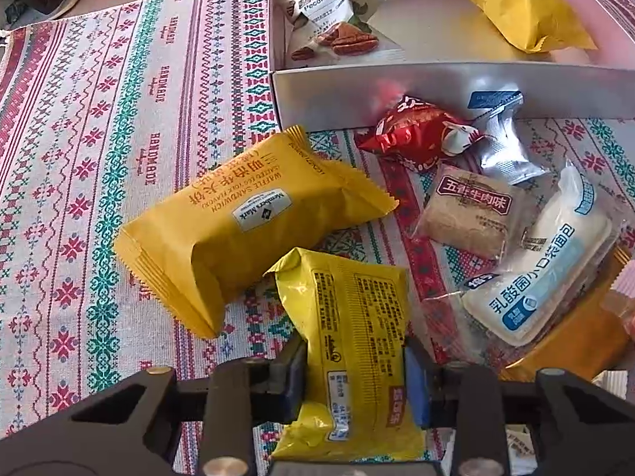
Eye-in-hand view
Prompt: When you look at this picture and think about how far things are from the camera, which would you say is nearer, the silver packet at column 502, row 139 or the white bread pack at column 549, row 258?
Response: white bread pack

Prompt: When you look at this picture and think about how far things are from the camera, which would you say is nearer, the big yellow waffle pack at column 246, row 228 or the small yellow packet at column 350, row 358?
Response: small yellow packet

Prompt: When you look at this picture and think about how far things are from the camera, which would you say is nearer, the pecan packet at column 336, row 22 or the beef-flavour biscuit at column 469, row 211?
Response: beef-flavour biscuit

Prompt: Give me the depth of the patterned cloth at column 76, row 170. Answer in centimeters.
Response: 22.9

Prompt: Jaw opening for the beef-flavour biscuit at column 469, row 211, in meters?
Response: 0.048

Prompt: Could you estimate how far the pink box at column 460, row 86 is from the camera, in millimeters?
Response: 223

